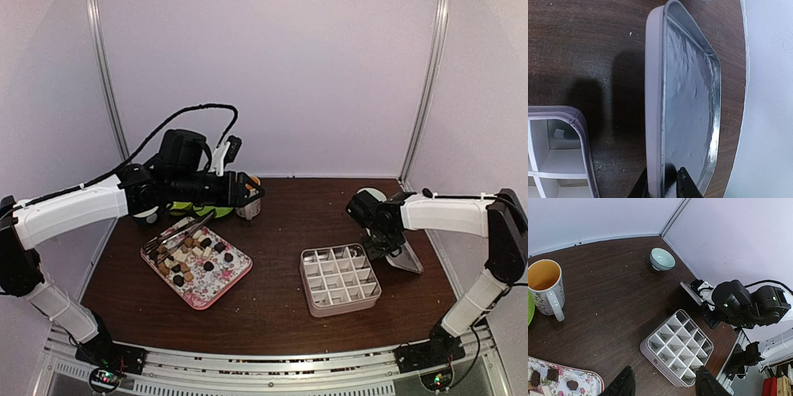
Prompt: How far does the small pale bowl located at (662, 259) sit from the tray located at (678, 348), in centimetres? Format: JSON
Response: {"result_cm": 37.6}

Prompt: Estimate the distance that separates the surface at (636, 337) and the surface at (634, 370). Use centimetres. Format: JSON
Response: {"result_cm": 9.6}

Prompt: closest to cam between the small pale bowl located at (662, 259) and the surface at (671, 342)? Format: JSON
Response: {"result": "surface at (671, 342)"}

Prompt: Which one's nearer, the surface at (634, 370) or the tray located at (678, 348)? Format: JSON
Response: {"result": "surface at (634, 370)"}

Prompt: Who is nearer to the camera, the surface at (650, 296) or the surface at (636, 337)? Format: JSON
Response: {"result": "surface at (636, 337)"}

